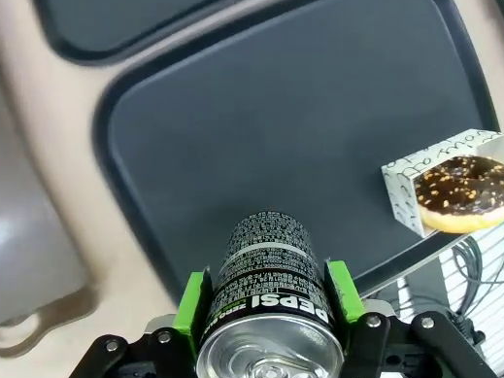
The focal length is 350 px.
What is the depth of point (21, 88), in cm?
26.4
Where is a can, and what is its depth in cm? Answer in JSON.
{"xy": [271, 314], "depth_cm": 9.6}
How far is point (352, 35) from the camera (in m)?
0.273
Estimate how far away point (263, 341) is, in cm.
9.6
